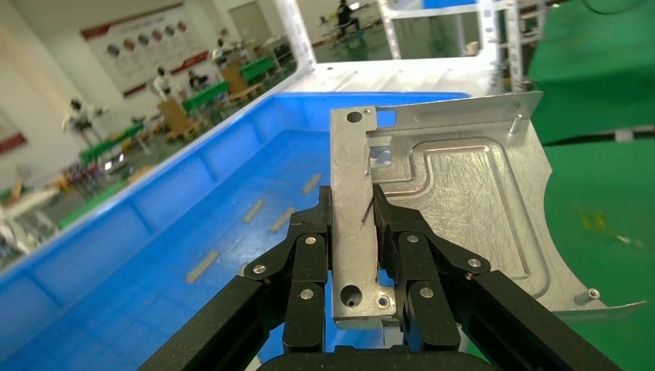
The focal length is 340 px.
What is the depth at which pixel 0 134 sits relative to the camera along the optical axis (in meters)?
4.09
